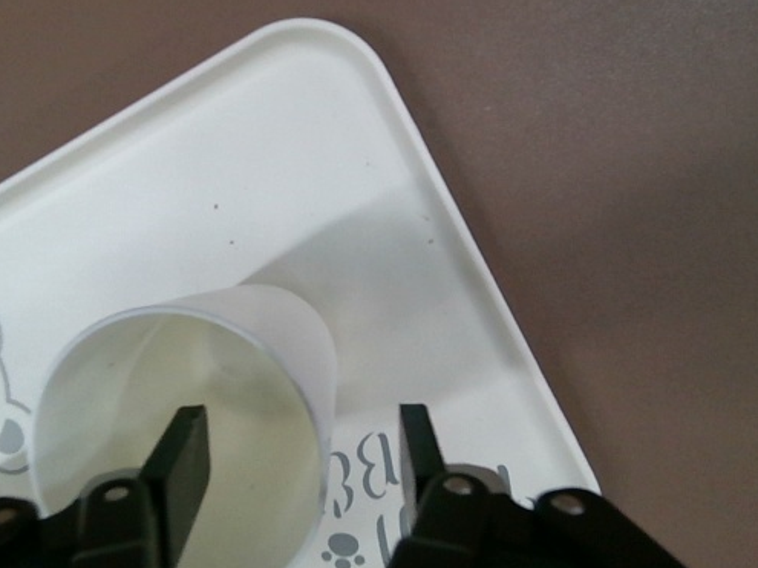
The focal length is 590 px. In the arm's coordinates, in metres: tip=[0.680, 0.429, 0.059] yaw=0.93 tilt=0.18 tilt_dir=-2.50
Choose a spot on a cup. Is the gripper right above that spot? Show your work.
Cup: at (176, 381)
Spot straight below the gripper: (323, 392)
Gap right in the image: about -0.055 m
Gap up in the image: about -0.003 m
Image right, in the arm's axes = (cos(yaw), sin(yaw)) = (cos(0.93), sin(0.93)) = (0.598, 0.802)
Image up, in the arm's axes = (-sin(yaw), cos(yaw)) = (-0.802, 0.598)
Move = gap right * image right + gap up * image up = -0.055 * (0.598, 0.802) + (-0.003) * (-0.802, 0.598) = (-0.030, -0.046) m
Target = tip + move = (0.680, 0.429) + (-0.030, -0.046) = (0.650, 0.383) m
Length of the move = sqrt((-0.030)^2 + (-0.046)^2) = 0.055 m
Lined up (within 0.02 m)? 0.055 >= 0.02, so no
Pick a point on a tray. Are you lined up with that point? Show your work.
Tray: at (228, 184)
Spot straight below the gripper: (323, 392)
Gap right in the image: about -0.041 m
Gap up in the image: about 0.068 m
Image right, in the arm's axes = (cos(yaw), sin(yaw)) = (cos(0.93), sin(0.93)) = (0.598, 0.802)
Image up, in the arm's axes = (-sin(yaw), cos(yaw)) = (-0.802, 0.598)
Move = gap right * image right + gap up * image up = -0.041 * (0.598, 0.802) + 0.068 * (-0.802, 0.598) = (-0.079, 0.008) m
Target = tip + move = (0.680, 0.429) + (-0.079, 0.008) = (0.601, 0.437) m
Length of the move = sqrt((-0.079)^2 + 0.008^2) = 0.079 m
Lined up (within 0.02 m)? 0.079 >= 0.02, so no
